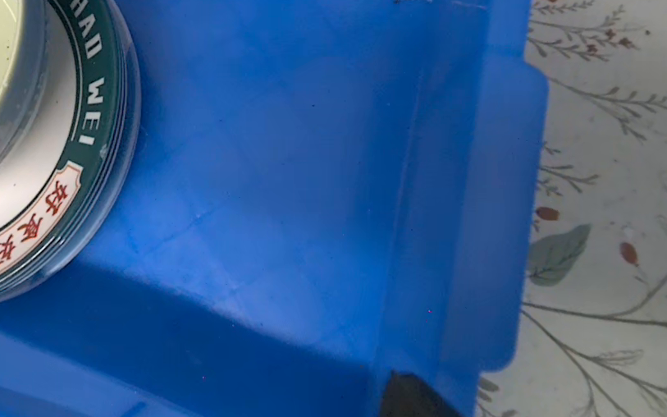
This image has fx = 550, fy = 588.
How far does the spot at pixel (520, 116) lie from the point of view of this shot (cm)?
approximately 20.1 centimetres
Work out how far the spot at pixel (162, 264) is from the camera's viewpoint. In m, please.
approximately 0.277 metres
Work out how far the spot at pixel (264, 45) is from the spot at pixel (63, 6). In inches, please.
approximately 4.3 inches
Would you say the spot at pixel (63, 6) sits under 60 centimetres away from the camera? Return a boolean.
true
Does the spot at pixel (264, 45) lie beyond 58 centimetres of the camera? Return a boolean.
false
